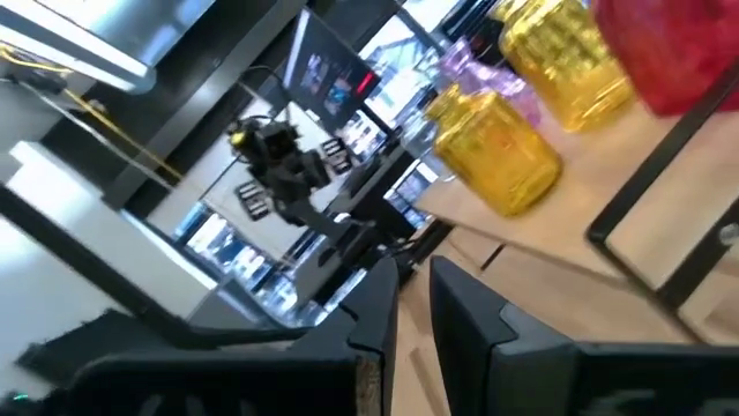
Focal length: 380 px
Need the closer of point column 234, row 50 and point column 572, row 322 to the camera.
point column 572, row 322
Need the closer of point column 492, row 395 and point column 88, row 119 to the camera.
point column 492, row 395
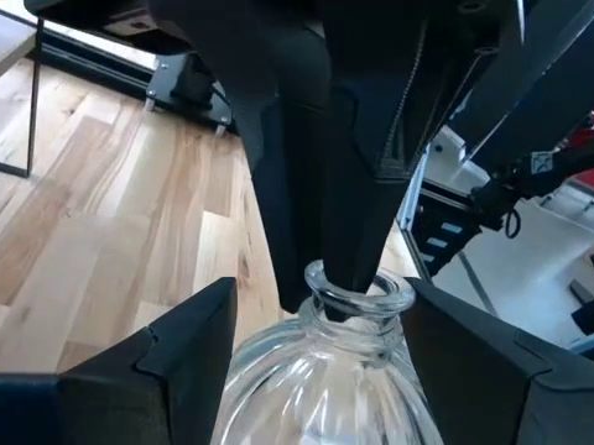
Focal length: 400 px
Need the closer of point column 579, row 324 and point column 354, row 216 to the camera.
point column 354, row 216
Need the closer of point column 186, row 365 and point column 224, row 106 to the camera.
point column 186, row 365
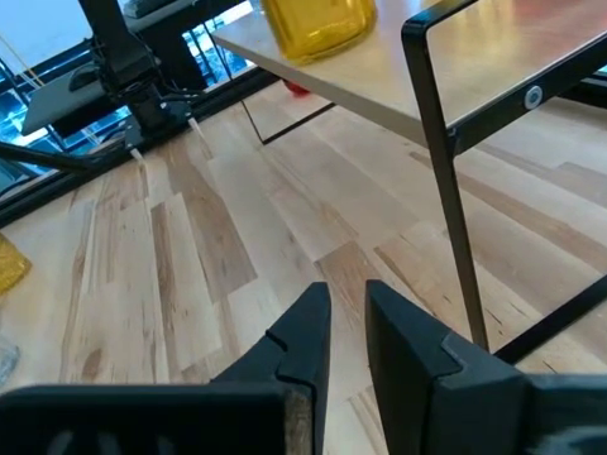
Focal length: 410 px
Need the closer of point column 479, row 350 and point column 272, row 317 to the camera.
point column 479, row 350
Need the closer of point column 249, row 24 and point column 23, row 168 to the camera.
point column 249, row 24
